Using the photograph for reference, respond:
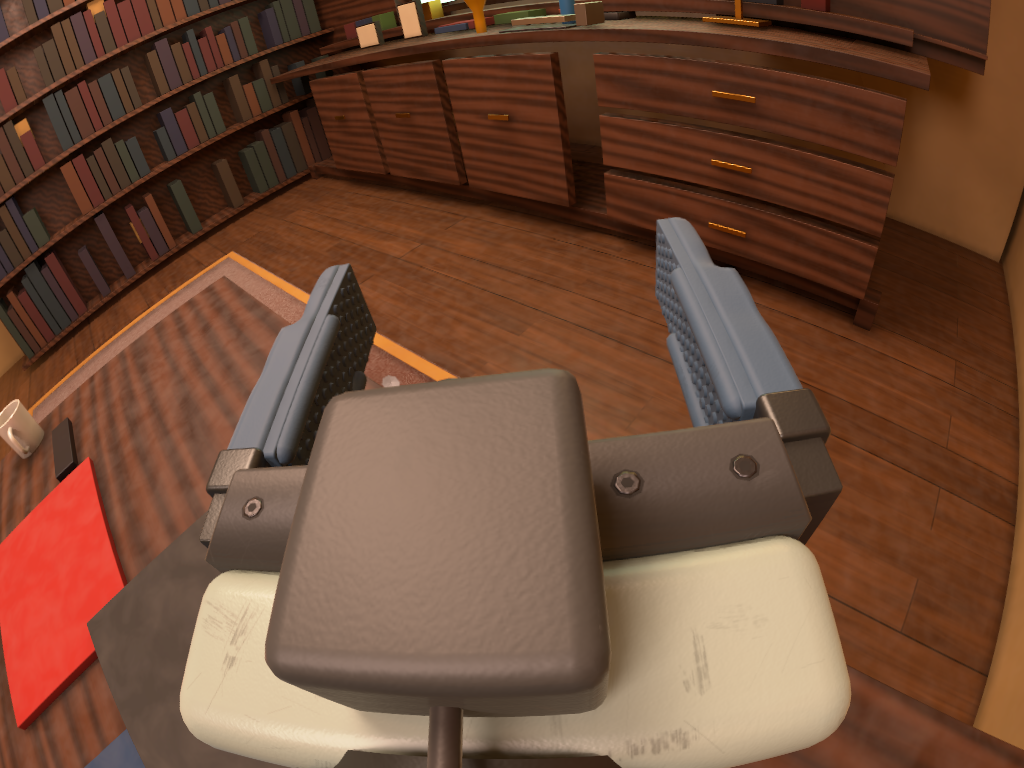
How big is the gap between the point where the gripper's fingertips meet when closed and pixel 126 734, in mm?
586

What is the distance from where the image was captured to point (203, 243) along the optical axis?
8.723ft

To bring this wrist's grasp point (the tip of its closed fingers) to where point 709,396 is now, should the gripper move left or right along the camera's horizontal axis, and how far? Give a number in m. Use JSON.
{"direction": "right", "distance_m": 0.047}

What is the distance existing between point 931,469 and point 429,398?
1315mm

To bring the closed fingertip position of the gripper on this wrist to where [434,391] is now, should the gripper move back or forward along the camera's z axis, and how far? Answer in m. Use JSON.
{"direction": "back", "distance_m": 0.098}

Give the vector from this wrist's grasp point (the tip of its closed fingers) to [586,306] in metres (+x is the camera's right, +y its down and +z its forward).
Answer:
(0.229, -0.202, 1.352)

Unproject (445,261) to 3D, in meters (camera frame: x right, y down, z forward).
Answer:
(-0.251, -0.463, 1.847)

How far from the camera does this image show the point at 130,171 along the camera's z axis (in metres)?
2.129

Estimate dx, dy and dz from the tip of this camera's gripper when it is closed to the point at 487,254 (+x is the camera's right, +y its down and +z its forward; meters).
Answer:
(-0.090, -0.450, 1.679)

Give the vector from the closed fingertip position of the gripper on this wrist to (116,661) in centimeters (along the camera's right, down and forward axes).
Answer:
(-43.1, 33.8, 21.4)

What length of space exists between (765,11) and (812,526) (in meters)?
1.699

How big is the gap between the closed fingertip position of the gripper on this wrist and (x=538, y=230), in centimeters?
185.1

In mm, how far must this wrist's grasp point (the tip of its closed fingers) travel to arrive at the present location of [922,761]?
488

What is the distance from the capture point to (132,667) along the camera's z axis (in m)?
0.365

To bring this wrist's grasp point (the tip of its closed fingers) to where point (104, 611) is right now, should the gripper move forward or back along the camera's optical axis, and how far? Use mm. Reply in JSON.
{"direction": "forward", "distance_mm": 256}

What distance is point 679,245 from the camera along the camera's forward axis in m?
0.128

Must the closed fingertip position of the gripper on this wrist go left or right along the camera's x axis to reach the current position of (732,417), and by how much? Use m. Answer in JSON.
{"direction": "right", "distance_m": 0.044}

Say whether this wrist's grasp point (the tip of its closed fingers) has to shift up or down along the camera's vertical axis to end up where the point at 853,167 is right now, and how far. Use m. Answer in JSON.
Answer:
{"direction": "up", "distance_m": 0.498}

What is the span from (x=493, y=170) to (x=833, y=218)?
4.135 feet

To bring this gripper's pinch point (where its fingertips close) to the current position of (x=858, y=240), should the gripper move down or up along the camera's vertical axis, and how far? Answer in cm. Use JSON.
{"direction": "up", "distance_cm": 34.2}
